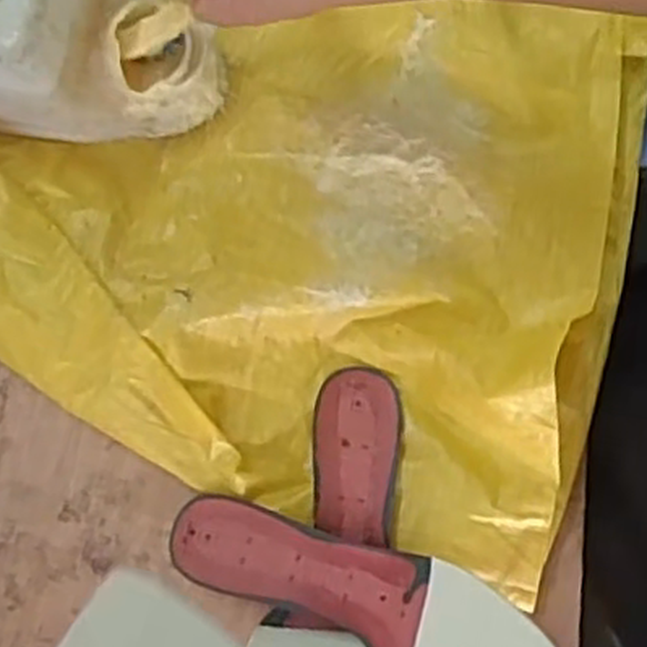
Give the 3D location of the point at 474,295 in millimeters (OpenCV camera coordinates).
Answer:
(97, -18, 588)

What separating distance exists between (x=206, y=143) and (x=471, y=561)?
0.320 m

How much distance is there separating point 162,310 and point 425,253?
6.82 inches

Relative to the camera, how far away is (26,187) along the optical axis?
603mm

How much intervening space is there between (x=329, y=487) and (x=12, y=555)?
0.206 meters

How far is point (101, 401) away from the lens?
1.887 feet

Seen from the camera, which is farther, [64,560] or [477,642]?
[64,560]

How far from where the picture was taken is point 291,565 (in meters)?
0.558

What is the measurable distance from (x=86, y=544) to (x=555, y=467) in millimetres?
296

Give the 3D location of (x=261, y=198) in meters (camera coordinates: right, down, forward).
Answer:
(-0.041, -0.083, 0.601)

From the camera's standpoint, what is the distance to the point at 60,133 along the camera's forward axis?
2.020 ft

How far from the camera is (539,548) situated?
0.562 meters

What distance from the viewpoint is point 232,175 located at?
605 mm

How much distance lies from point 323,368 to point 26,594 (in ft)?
0.761

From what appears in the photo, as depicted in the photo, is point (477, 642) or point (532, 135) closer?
point (477, 642)

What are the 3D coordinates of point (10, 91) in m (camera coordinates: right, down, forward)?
(-0.196, -0.145, 0.562)

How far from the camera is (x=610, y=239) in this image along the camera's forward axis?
60.2cm

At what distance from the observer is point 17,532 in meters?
0.593

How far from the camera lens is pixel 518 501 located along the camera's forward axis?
1.848 feet

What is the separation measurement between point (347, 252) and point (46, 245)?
19.6cm
